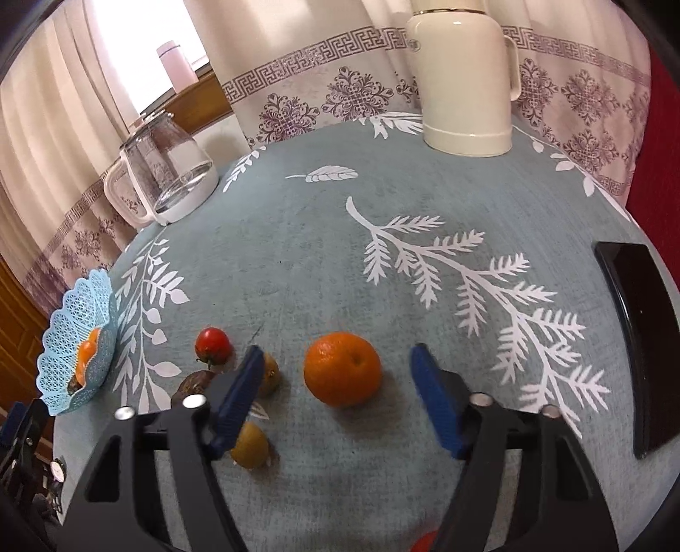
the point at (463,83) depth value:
8 in
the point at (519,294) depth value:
5 in
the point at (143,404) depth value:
7 in
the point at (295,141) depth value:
17 in
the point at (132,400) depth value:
7 in
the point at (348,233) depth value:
9 in
